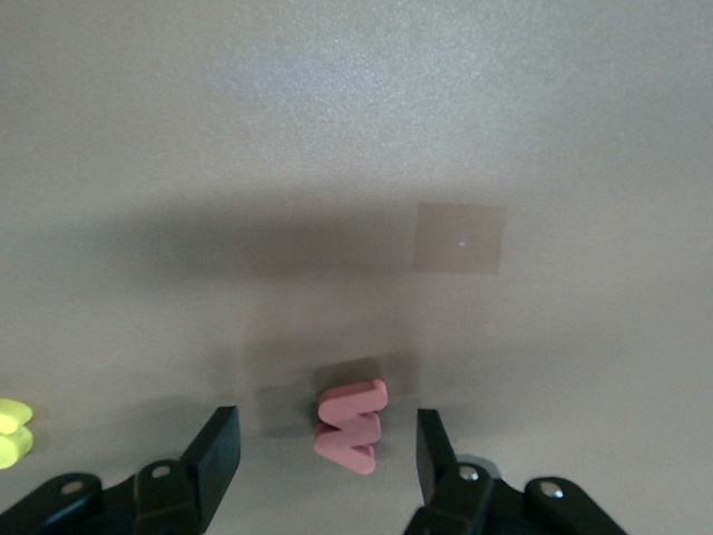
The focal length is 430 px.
- Tell me how far into the scene the point at (303,84) sits, measured from the camera. Tell me briefly.
- I'd say 13.5 cm.
- Say the depth of the point at (519,369). Tell me briefly.
- 16.0 cm, roughly.
- Please tell me the depth of the point at (606,311) as seen from the camera. Tell me briefly.
- It's about 15.5 cm away.
- What is the distance between the camera and the point at (234,60)? Tell me briefly.
- Looks like 13.3 cm.
- Report the depth value at the point at (68,383). Tell me briefly.
- It's roughly 15.8 cm from the lens.
- I want to know how far the point at (218,285) is from the camera. Tell me briefly.
- It's 15.1 cm away.
- Please tell me the depth of the point at (21,280) as seen from the camera. Tell me briefly.
- Estimated at 14.9 cm.
